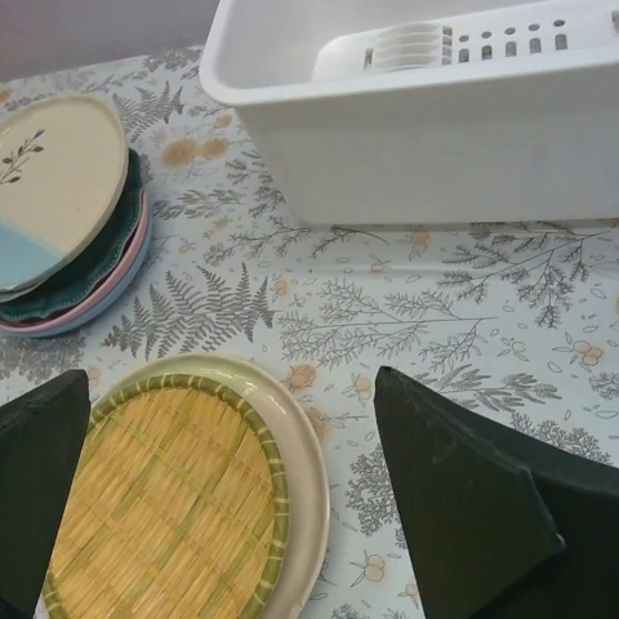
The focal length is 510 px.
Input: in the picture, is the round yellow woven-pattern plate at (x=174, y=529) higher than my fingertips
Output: no
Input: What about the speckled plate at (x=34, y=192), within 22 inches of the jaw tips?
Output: yes
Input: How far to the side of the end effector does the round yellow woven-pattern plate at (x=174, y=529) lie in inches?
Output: left: 1.5 inches
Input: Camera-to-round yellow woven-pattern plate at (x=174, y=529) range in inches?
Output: 12.4 inches
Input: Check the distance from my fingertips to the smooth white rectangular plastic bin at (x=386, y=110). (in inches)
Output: 7.8 inches
